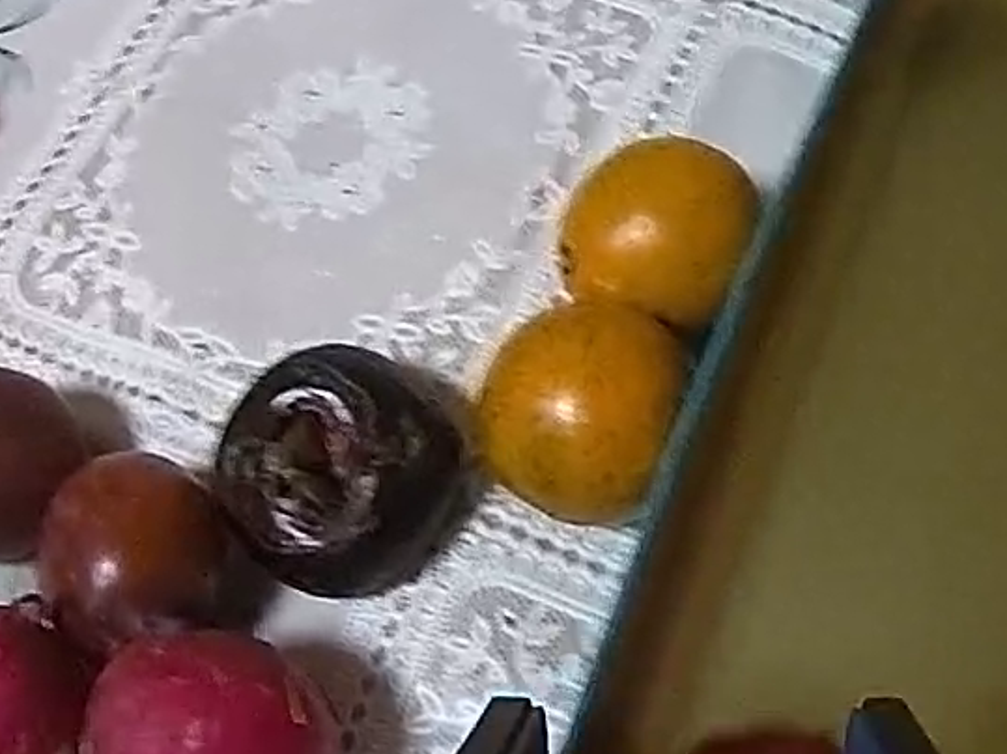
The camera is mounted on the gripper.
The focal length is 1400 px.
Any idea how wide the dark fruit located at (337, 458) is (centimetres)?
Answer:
4.4 centimeters
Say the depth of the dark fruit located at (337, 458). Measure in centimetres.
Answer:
23.3 centimeters
